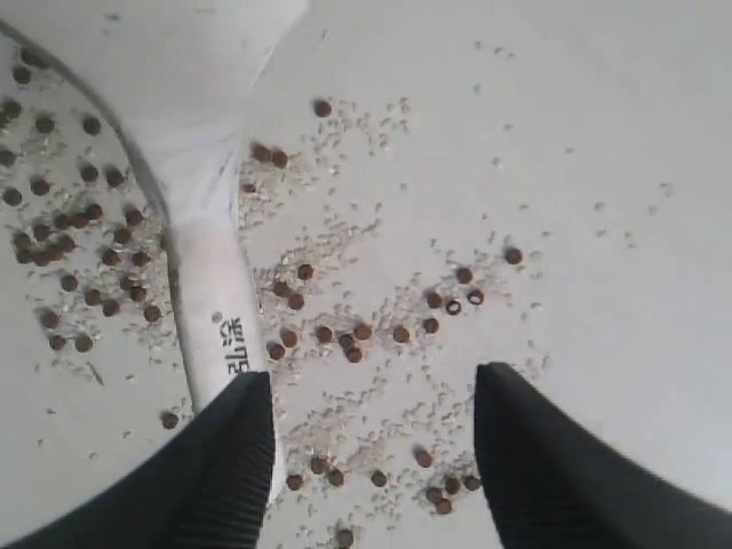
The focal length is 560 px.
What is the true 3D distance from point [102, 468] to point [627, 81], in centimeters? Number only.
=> 32.3
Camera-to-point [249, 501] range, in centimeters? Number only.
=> 10.0
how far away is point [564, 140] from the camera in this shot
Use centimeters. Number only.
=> 26.9
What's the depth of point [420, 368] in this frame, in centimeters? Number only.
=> 28.3
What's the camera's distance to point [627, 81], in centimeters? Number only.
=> 26.5
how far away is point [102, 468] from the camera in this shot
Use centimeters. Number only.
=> 29.6
